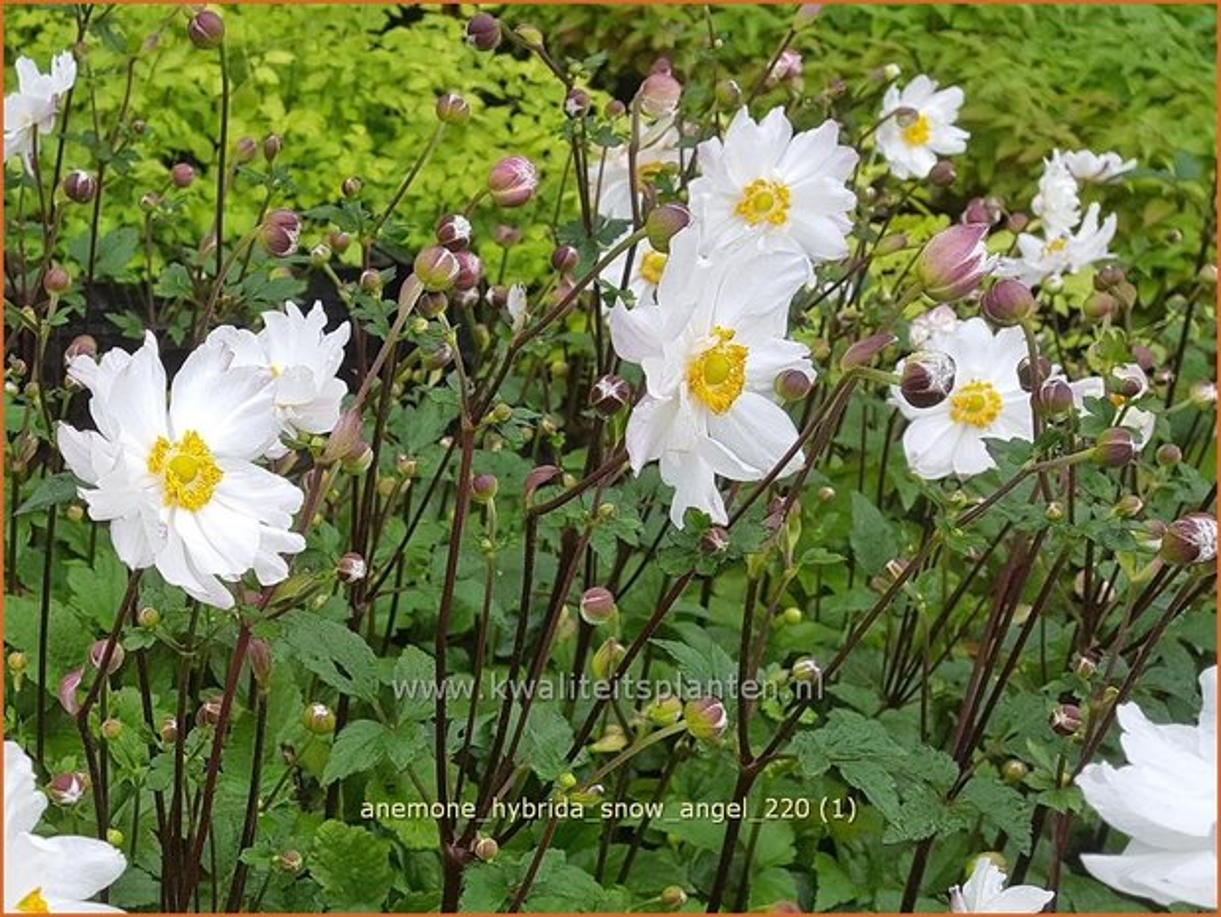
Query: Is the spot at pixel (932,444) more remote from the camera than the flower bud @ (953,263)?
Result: Yes
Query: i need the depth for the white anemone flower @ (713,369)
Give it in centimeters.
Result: I'd say 58.9 cm.
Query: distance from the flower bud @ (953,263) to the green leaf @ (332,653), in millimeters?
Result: It comes to 194 mm.
